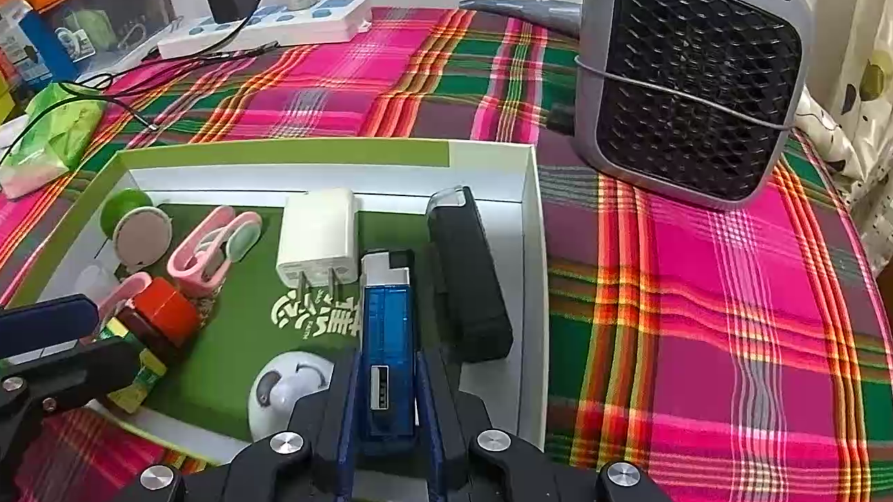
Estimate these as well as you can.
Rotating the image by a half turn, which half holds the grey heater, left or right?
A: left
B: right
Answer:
A: left
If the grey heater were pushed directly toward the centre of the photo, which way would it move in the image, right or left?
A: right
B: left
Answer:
B: left
